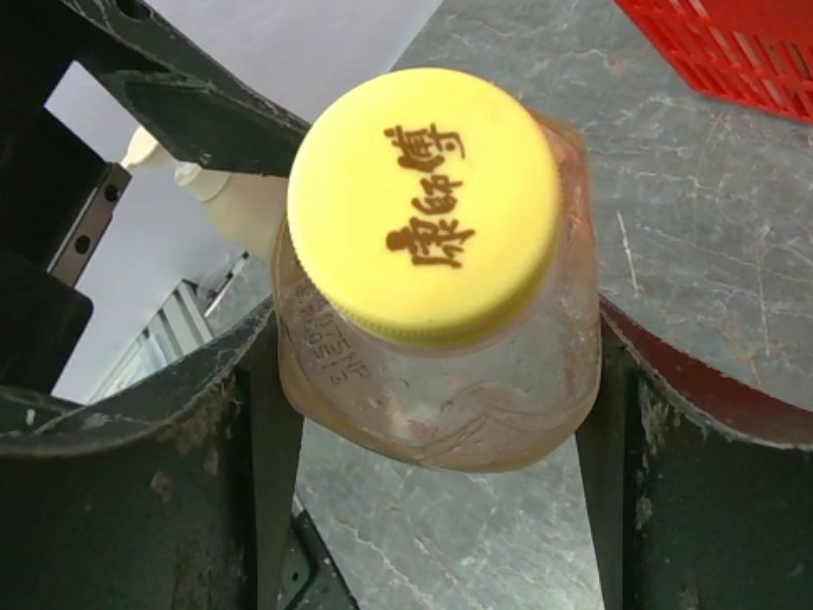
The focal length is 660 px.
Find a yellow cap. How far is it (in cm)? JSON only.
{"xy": [423, 194], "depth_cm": 6.8}
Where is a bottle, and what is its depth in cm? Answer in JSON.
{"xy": [435, 270], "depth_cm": 6.6}
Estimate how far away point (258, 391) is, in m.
0.098
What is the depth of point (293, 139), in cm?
19.8
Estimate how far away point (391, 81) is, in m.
0.072
